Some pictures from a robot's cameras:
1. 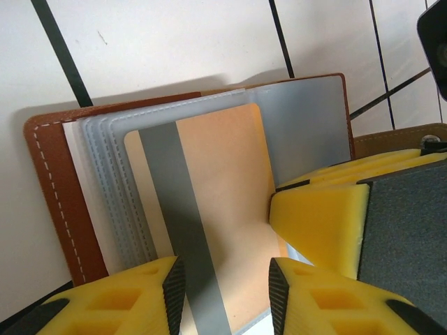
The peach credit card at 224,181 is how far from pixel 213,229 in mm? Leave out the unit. 18
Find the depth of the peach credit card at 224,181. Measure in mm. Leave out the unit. 102
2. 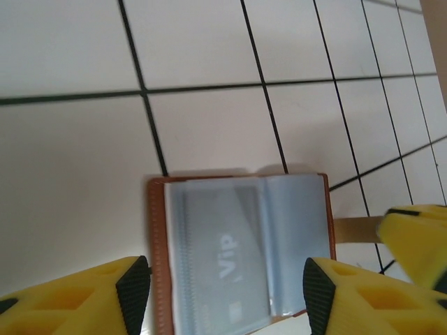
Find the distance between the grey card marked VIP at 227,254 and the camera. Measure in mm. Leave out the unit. 167
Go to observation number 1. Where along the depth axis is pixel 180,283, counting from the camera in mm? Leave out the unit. 90
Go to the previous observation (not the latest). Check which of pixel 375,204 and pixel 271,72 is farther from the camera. pixel 271,72
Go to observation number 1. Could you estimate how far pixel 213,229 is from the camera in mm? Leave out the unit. 100
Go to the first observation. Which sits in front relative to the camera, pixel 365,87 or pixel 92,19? pixel 92,19
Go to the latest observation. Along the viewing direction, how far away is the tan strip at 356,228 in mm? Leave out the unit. 231
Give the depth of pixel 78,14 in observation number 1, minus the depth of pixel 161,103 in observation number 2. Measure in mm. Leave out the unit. -83
